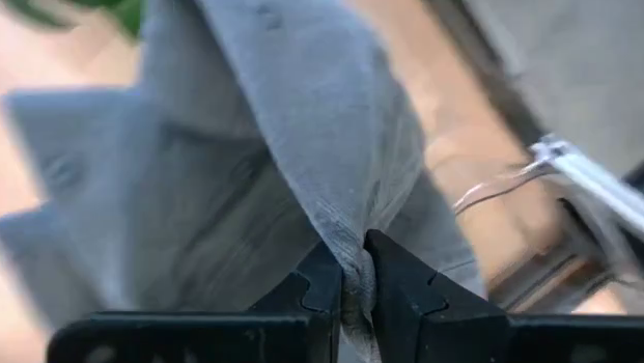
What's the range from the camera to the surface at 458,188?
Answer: 33.2cm
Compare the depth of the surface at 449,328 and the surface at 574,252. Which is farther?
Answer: the surface at 574,252
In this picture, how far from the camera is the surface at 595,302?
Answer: 37.4cm
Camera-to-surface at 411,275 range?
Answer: 7.1cm
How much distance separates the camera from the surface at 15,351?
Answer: 30.7cm
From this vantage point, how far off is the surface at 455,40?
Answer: 29.6cm
